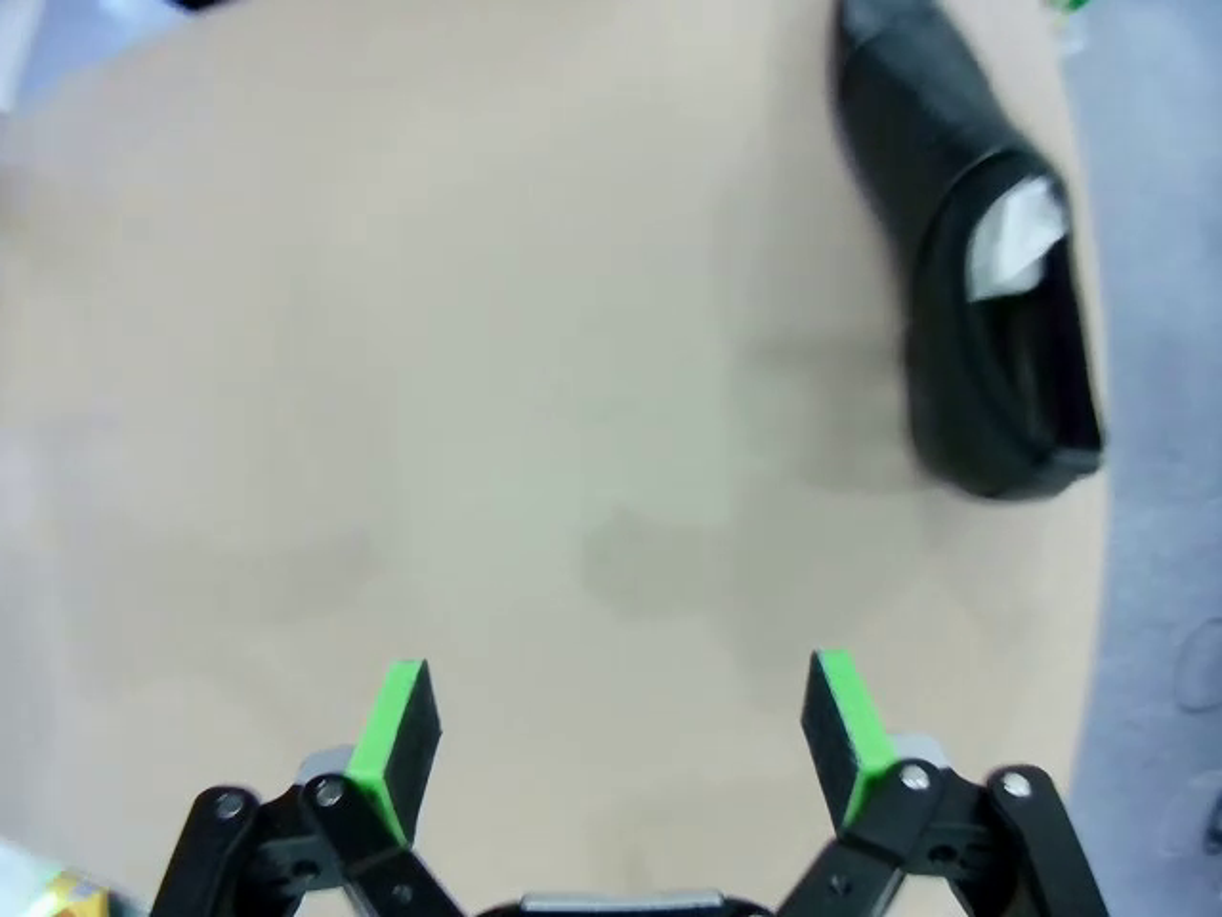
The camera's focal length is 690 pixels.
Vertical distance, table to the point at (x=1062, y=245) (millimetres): 78
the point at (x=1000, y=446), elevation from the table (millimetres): 78
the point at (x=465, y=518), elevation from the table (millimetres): 0
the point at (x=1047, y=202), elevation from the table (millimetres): 90
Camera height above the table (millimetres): 313
